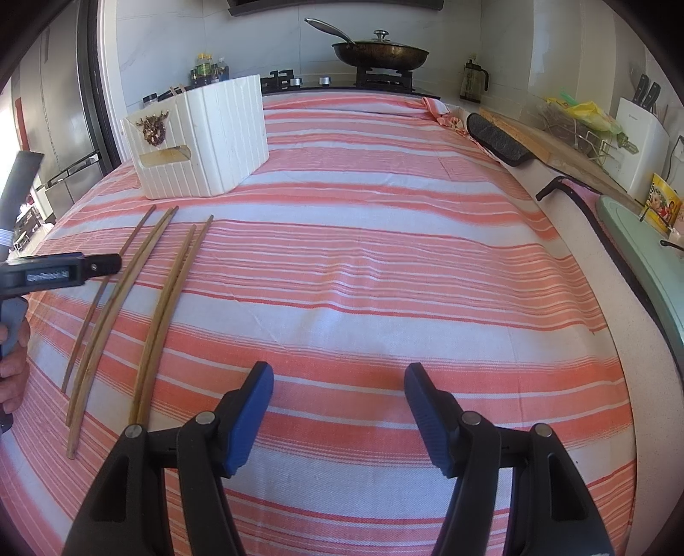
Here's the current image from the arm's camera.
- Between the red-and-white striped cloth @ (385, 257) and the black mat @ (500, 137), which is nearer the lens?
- The red-and-white striped cloth
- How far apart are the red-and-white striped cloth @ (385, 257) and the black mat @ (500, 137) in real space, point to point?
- Approx. 0.326 m
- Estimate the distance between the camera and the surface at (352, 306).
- Approx. 0.154 m
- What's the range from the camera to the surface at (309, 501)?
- Approx. 0.086 m
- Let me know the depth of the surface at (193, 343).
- Approx. 0.136 m
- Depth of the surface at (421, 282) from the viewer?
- Approx. 0.164 m
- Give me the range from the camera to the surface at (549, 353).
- Approx. 0.123 m
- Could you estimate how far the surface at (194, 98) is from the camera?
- Approx. 0.164 m
